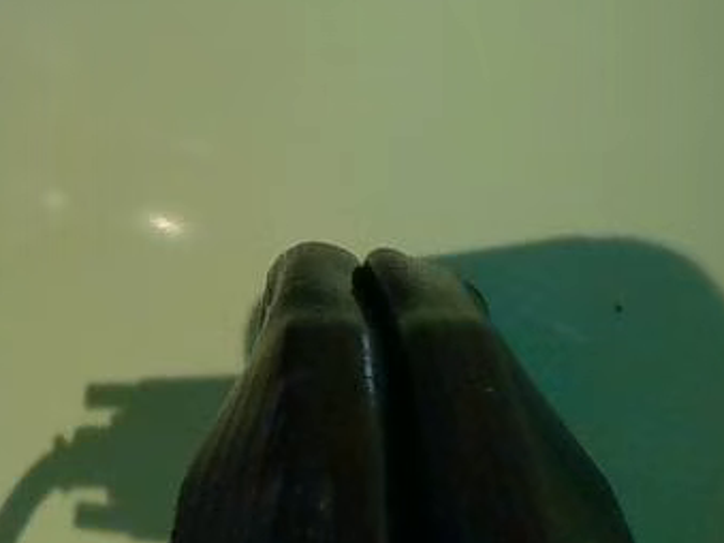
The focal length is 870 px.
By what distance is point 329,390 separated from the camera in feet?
0.225

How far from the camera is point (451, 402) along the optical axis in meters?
0.068

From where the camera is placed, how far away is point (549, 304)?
106 mm

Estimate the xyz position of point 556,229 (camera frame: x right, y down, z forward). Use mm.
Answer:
(24, -5, 110)

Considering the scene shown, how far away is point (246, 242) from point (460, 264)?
3.7 cm

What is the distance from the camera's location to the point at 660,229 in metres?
0.097

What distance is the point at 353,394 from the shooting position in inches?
2.72

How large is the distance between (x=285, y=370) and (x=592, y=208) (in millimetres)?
51

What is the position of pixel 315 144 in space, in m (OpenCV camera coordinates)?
(-0.007, -0.020, 0.134)

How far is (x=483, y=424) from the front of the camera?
0.217ft

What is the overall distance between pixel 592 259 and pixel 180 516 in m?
0.058

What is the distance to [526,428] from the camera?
0.221 ft

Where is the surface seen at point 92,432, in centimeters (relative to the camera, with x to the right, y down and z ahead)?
(-4.5, 2.7, 14.5)

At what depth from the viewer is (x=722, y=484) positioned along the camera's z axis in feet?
0.273

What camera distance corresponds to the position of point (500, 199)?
115 mm
